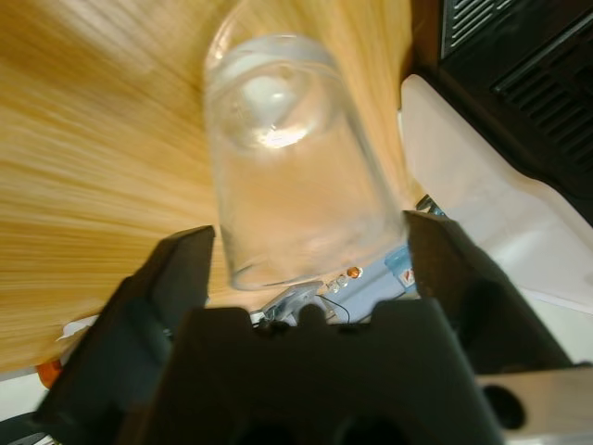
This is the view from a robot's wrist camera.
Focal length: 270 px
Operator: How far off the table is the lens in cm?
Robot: 10.7cm
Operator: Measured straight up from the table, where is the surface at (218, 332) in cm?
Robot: 9.7cm
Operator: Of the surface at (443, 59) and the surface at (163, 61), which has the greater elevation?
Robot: the surface at (443, 59)
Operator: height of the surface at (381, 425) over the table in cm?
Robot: 12.3cm
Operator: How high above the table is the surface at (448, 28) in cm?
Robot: 2.3cm
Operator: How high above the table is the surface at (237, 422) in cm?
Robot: 11.2cm
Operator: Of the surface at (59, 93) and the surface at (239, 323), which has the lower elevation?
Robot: the surface at (59, 93)
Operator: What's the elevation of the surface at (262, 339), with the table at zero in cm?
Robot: 10.3cm
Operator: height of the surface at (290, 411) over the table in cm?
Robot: 11.5cm
